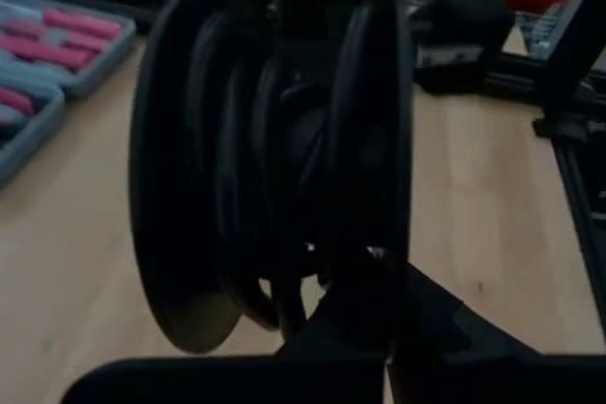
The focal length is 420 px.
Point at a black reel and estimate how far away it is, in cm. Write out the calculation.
Location: (270, 151)
Edges: (129, 168), (410, 172)
Span in pixels = sqrt((410 - 129)^2 + (172 - 168)^2) = 281 px
Physical span: about 5.7 cm
Distance from the camera = focal length * physical span / span in pixels = 420 * 5.7 / 281 = 8.5 cm
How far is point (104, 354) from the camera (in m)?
0.265
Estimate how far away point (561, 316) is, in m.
0.319
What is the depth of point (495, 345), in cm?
6.1
